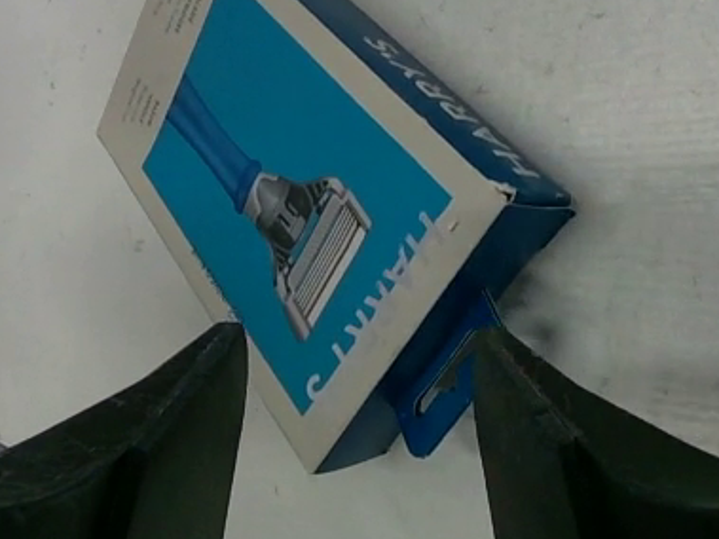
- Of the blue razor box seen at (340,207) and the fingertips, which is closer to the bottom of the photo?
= the fingertips
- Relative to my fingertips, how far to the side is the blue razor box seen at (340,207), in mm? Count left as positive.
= 3
